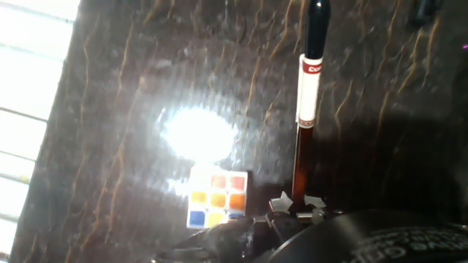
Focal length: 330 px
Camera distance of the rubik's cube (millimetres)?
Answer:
315
